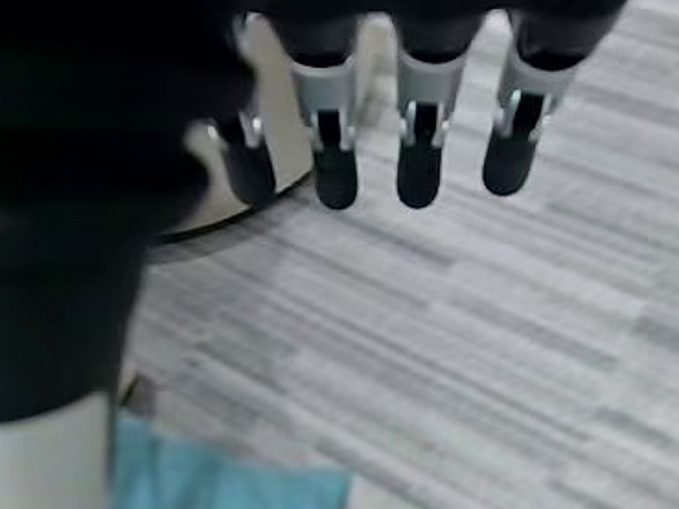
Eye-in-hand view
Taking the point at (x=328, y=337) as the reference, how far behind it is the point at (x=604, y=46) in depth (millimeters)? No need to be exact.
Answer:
160mm
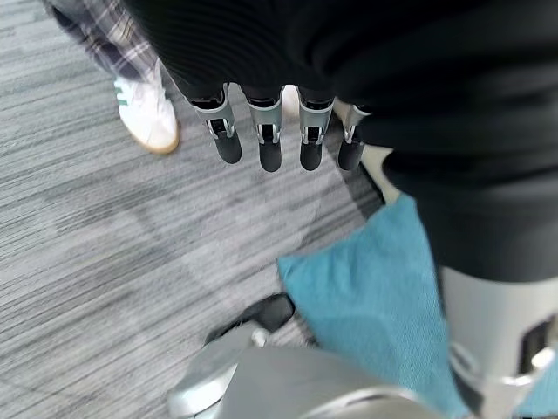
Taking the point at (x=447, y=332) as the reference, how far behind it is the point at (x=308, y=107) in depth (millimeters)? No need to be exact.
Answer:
68mm
